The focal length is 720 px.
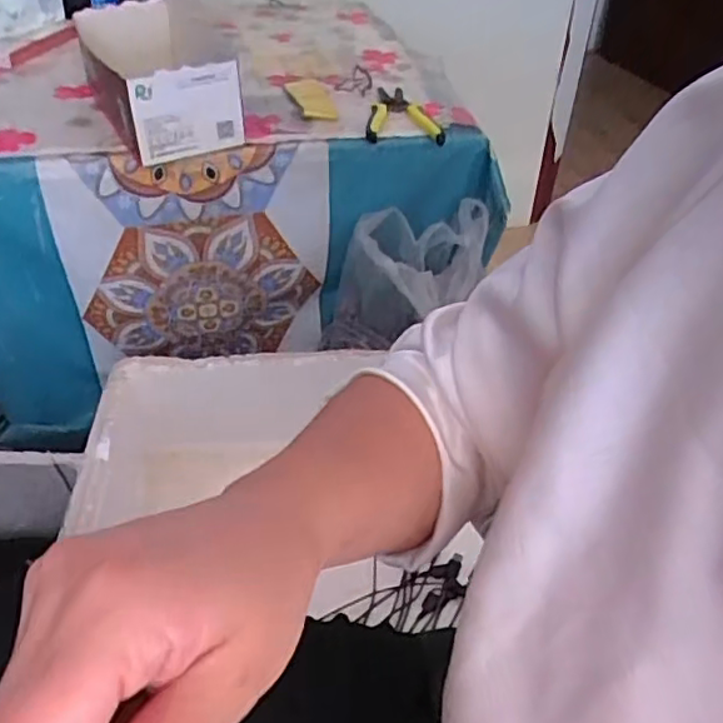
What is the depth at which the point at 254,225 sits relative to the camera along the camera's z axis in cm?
87.3

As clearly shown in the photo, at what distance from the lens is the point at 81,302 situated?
881mm

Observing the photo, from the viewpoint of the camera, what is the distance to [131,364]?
34.49 inches

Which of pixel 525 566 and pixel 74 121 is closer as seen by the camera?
pixel 525 566

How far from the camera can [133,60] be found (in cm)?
99.8

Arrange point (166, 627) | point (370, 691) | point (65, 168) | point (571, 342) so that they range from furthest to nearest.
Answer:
1. point (65, 168)
2. point (370, 691)
3. point (571, 342)
4. point (166, 627)

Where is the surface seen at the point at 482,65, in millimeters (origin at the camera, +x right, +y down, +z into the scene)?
(246, -604, 1448)

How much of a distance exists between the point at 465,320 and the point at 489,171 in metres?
0.588

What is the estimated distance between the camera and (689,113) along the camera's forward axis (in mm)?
262

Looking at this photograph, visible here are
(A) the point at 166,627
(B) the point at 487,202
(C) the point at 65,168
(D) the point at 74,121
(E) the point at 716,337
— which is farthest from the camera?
(B) the point at 487,202

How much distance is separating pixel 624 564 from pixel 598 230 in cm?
12.5

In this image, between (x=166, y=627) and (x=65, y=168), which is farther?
(x=65, y=168)

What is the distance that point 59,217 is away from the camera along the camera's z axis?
791mm

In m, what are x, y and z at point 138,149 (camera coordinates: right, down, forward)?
(-0.241, -0.230, 0.769)

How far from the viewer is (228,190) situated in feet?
2.735

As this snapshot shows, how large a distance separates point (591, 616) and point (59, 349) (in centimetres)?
80.0

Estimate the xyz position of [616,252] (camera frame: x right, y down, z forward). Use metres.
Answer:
(0.096, -0.042, 0.271)

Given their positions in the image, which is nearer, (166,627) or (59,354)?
(166,627)

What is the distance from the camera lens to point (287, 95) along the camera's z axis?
92.8 centimetres

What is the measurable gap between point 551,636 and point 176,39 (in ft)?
3.209

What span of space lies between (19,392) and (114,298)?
6.65 inches

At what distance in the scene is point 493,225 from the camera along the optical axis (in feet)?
3.069

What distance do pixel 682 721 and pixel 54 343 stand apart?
2.747 ft
